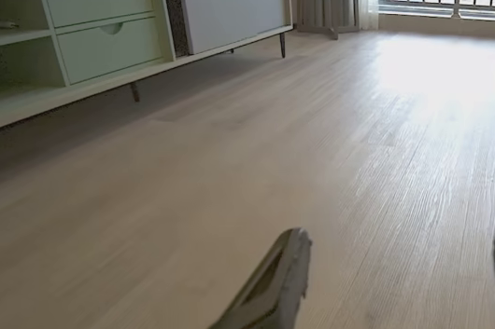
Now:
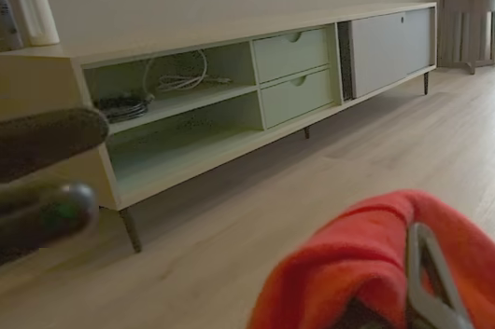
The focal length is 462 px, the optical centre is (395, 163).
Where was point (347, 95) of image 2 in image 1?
[181, 50]
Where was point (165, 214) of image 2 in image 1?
out of view
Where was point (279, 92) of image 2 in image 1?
[85, 41]
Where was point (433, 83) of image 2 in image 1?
[292, 47]
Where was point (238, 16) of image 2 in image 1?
out of view
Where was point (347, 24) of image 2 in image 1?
out of view
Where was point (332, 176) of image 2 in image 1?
[163, 142]
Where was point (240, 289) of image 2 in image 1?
[19, 277]
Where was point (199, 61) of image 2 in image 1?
out of view
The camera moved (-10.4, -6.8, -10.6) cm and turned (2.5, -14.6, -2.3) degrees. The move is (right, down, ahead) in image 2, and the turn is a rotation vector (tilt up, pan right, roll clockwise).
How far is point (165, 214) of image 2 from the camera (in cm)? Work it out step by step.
Same point in image 1: out of view, so can't triangulate
Depth by eye ≈ 142.2 cm
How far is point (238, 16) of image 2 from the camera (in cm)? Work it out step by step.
Same point in image 1: out of view, so can't triangulate
Depth by eye ≈ 183.2 cm
